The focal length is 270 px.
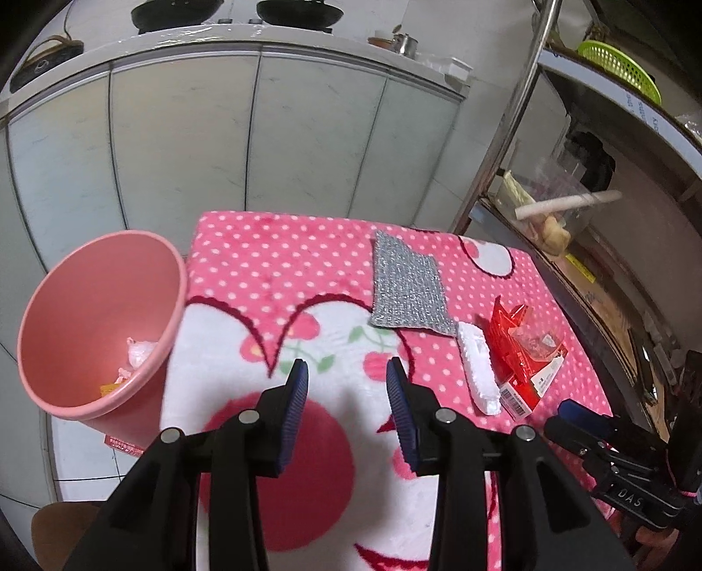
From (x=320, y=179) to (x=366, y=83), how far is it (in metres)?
0.361

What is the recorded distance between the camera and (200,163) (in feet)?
1.945

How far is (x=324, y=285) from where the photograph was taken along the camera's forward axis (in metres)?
0.258

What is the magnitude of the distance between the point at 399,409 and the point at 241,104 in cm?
75.5

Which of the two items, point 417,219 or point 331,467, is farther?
point 417,219

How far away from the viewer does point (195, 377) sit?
16.4 centimetres

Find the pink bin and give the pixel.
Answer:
(101,316)

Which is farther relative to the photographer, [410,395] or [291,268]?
[291,268]

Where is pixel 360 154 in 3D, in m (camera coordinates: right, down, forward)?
(0.039, -0.487, 0.827)

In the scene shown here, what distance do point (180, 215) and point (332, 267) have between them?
66.4 centimetres

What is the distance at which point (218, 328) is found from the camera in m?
0.195

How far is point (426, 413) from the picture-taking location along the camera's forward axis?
0.267 ft

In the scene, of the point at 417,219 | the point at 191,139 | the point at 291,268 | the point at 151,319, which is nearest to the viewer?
the point at 291,268

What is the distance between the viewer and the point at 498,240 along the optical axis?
482mm

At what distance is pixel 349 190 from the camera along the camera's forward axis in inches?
36.45

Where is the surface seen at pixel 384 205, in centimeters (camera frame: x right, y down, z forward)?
(14.3, -38.1, 106.3)

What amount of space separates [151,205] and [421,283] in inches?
29.81

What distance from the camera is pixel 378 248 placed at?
29.8 centimetres
